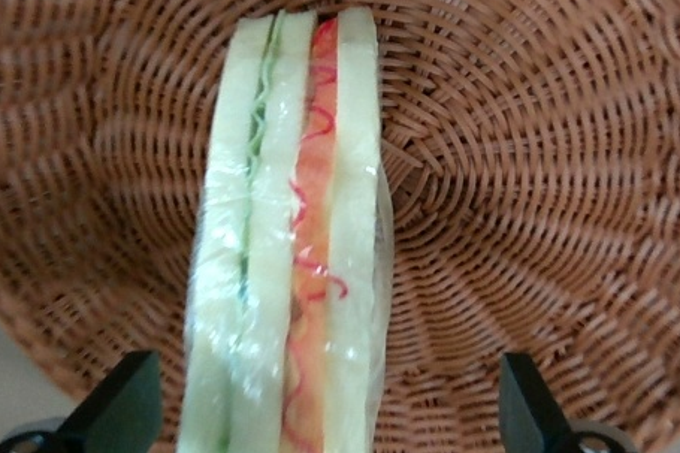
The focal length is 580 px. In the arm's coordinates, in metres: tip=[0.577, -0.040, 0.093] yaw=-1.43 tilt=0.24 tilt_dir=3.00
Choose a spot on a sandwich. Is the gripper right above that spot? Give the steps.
Sandwich: pixel (293, 302)
Going straight down, the gripper lands at: (334, 360)
Gap right in the image ≈ -0.007 m
Gap up in the image ≈ 0.028 m
Image right, in the arm's axes = (cos(yaw), sin(yaw)) = (cos(-1.43), sin(-1.43)) = (0.140, -0.990)
Image up, in the arm's axes = (-sin(yaw), cos(yaw)) = (0.990, 0.140)
Move = gap right × image right + gap up × image up = -0.007 × (0.140, -0.990) + 0.028 × (0.990, 0.140) = (0.027, 0.011) m
New position = tip + move = (0.577, -0.040) + (0.027, 0.011) = (0.604, -0.029) m
Distance to move = √(0.027² + 0.011²) = 0.029 m
Lined up (within 0.02 m)? 0.029 ≥ 0.02, so no
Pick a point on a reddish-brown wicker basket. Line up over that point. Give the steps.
Reddish-brown wicker basket: pixel (613, 108)
Going straight down, the gripper lands at: (334, 360)
Gap right in the image ≈ 0.094 m
Gap up in the image ≈ 0.051 m
Image right, in the arm's axes = (cos(yaw), sin(yaw)) = (cos(-1.43), sin(-1.43)) = (0.140, -0.990)
Image up, in the arm's axes = (-sin(yaw), cos(yaw)) = (0.990, 0.140)
Move = gap right × image right + gap up × image up = 0.094 × (0.140, -0.990) + 0.051 × (0.990, 0.140) = (0.064, -0.086) m
New position = tip + move = (0.577, -0.040) + (0.064, -0.086) = (0.641, -0.126) m
Distance to move = √(0.064² + (-0.086)²) = 0.107 m
Lined up already (within 0.02 m)? 0.107 ≥ 0.02, so no
